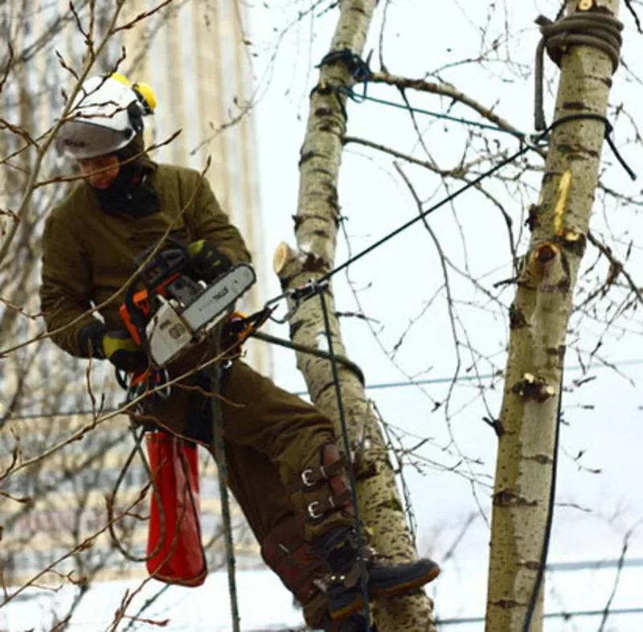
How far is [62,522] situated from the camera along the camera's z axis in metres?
29.1

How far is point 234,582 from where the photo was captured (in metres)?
6.47

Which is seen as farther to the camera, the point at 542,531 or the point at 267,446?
the point at 267,446

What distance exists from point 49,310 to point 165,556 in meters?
0.71

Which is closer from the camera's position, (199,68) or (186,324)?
(186,324)

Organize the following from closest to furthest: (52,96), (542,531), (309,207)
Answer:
(542,531)
(309,207)
(52,96)

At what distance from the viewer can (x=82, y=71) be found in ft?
14.8

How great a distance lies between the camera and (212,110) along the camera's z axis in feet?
150

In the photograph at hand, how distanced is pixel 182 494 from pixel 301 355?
512 mm

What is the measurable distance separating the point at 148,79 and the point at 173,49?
10.4 meters

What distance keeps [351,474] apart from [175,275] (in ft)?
2.25

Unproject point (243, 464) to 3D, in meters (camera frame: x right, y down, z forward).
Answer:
(-0.21, 0.39, 7.55)

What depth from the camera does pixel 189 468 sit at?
24.9ft

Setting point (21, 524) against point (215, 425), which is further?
point (21, 524)

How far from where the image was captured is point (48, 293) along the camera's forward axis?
24.7 ft

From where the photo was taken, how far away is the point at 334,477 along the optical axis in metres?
6.93

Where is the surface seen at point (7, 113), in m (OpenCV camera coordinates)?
(-2.44, -1.57, 22.25)

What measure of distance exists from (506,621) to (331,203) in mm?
2785

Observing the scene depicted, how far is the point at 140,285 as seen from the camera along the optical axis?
286 inches

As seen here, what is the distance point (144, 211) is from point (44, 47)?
15.0 metres

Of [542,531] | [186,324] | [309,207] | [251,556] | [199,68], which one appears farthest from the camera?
[199,68]

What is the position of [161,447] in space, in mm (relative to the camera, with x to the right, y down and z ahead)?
(-421, 345, 7523)

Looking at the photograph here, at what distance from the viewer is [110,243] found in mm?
7469
